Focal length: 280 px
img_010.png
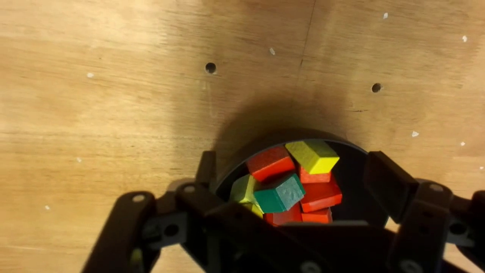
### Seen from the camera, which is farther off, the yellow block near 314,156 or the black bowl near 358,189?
the black bowl

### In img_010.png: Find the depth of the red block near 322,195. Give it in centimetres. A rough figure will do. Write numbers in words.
twenty-seven centimetres

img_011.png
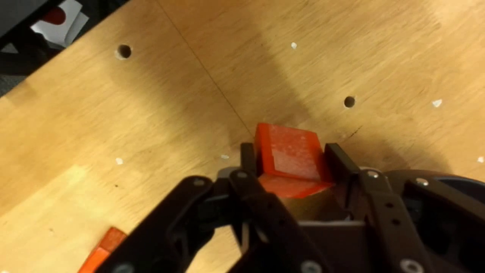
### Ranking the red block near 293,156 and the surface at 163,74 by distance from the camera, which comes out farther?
the surface at 163,74

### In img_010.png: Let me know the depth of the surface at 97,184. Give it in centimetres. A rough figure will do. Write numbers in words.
twenty-nine centimetres

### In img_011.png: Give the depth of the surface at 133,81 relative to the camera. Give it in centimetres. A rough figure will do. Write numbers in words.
twenty centimetres

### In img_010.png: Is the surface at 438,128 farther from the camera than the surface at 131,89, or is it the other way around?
the surface at 438,128

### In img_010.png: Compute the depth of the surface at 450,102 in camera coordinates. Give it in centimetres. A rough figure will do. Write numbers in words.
twenty-eight centimetres

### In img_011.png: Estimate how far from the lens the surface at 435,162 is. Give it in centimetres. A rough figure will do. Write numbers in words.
twenty-five centimetres

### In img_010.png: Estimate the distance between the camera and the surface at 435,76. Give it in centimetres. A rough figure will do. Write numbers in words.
twenty-seven centimetres

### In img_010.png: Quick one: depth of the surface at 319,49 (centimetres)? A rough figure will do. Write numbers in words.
twenty-five centimetres

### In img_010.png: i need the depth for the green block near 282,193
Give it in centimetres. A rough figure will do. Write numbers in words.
twenty-five centimetres

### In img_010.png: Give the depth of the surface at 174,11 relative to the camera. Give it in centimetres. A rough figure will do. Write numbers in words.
twenty-two centimetres

